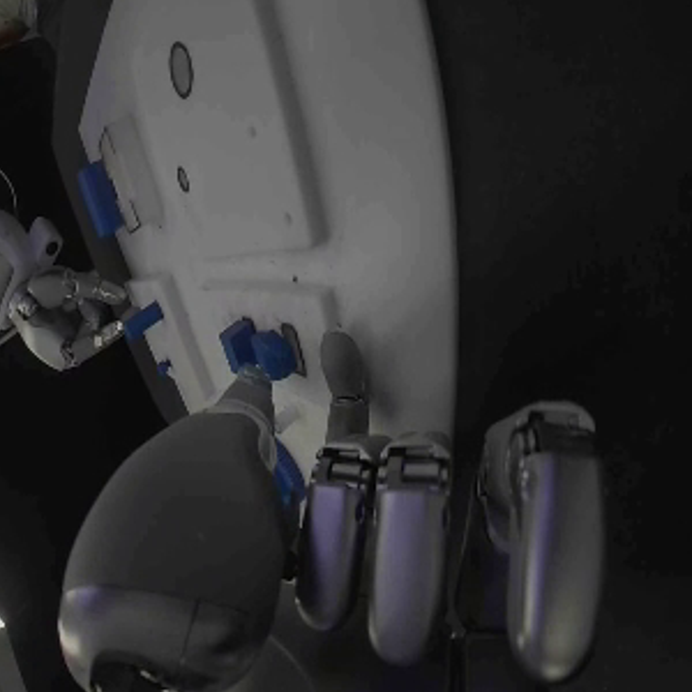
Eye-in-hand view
Between the spot at (213,220) and the spot at (476,439), the more distant from the lens is the spot at (213,220).
The distance between the camera and the spot at (287,257) comes out to one hundred forty-one millimetres.
Of the spot at (393,319) and the spot at (469,217), the one farther from the camera is the spot at (393,319).
The camera sees the spot at (400,284) at a depth of one hundred eleven millimetres.
